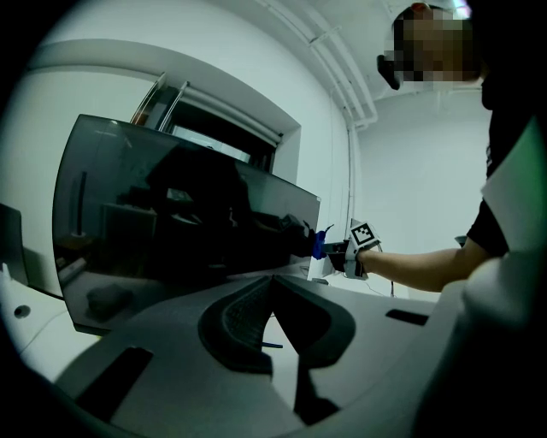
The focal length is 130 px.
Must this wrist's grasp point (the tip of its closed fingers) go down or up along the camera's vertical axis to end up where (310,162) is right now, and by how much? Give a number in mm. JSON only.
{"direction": "up", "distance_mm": 409}

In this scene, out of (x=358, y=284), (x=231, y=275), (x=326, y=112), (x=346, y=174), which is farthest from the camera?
(x=346, y=174)

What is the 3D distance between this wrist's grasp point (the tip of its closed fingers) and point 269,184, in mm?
211

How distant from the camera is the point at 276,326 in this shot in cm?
35.7

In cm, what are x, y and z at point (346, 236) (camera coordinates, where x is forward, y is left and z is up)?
(141.3, -89.7, -26.1)

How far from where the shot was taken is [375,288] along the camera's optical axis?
66.1 cm

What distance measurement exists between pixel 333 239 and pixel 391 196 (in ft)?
3.478

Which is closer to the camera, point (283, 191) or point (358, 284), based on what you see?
point (283, 191)

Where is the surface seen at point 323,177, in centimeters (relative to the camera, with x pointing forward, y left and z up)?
(95.8, -40.7, 29.7)

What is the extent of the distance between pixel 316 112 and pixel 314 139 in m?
0.316

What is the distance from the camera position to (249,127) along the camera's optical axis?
2.374 ft

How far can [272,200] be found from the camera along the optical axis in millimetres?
290

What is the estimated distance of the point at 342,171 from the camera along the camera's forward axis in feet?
4.200

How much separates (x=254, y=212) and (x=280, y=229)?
8.8cm

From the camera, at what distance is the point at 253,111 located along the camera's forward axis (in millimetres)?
657

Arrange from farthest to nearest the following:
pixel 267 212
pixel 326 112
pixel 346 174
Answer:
pixel 346 174, pixel 326 112, pixel 267 212

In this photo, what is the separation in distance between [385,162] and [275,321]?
2.121m

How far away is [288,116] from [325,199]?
661 millimetres

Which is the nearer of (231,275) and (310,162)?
(231,275)

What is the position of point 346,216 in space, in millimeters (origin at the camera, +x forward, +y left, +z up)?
(1419, -895, -23)

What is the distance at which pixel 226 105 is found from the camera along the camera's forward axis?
0.580m

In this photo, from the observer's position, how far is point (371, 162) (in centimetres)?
149.3

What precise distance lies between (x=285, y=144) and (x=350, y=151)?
1.206 meters

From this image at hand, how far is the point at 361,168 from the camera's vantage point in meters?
1.576

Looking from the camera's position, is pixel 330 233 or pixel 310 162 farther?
pixel 330 233

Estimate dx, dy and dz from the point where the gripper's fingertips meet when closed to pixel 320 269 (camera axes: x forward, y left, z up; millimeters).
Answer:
(904, -411, -418)

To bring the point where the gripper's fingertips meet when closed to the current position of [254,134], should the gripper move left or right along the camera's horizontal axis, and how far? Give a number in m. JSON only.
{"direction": "left", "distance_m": 0.124}
